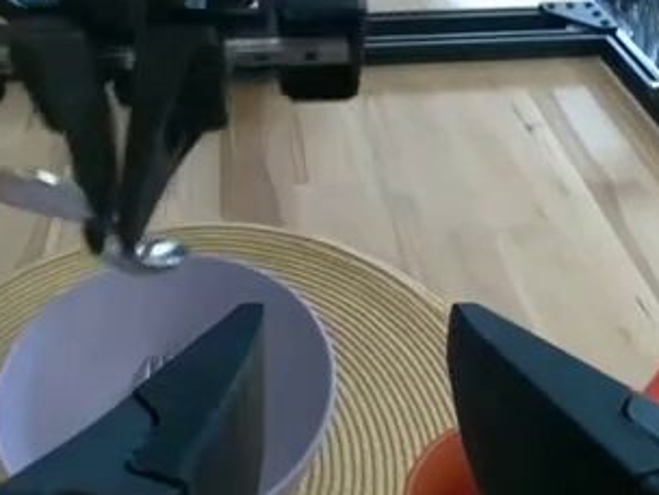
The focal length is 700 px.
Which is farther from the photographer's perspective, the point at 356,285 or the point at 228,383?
the point at 356,285

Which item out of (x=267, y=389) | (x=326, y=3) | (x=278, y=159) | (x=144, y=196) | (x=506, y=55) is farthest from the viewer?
(x=506, y=55)

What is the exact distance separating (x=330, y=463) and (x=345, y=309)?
0.338 ft

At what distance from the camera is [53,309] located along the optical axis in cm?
32.9

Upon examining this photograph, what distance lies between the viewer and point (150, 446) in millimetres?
65

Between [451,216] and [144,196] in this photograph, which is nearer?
[144,196]

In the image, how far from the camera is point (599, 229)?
0.50 m

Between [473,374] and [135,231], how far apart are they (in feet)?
0.52

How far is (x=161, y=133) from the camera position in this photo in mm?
232

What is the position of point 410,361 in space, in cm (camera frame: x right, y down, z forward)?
(4.6, 6.4, 40.7)

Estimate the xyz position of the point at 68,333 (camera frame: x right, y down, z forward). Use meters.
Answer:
(-0.126, 0.041, 0.336)

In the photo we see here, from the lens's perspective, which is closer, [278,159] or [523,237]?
[523,237]

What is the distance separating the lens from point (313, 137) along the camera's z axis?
568 mm

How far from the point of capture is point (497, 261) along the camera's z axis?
1.552ft

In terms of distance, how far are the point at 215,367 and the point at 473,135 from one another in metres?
0.52

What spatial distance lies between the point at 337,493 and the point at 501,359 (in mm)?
284

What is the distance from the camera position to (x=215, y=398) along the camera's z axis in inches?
2.92

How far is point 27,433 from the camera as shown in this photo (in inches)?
11.84

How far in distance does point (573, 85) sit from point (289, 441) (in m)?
0.47

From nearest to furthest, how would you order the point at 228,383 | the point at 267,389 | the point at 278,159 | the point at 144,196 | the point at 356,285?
the point at 228,383
the point at 144,196
the point at 267,389
the point at 356,285
the point at 278,159

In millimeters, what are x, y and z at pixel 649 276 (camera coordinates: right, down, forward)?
(207, 18, 466)

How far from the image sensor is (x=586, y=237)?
492 mm

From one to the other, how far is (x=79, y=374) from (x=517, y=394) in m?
0.30
